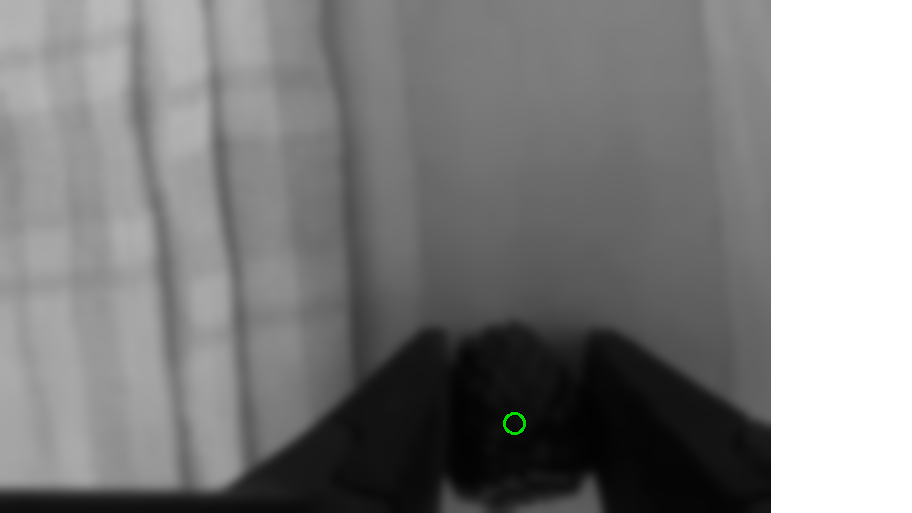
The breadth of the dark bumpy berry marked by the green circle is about 1.7 centimetres.
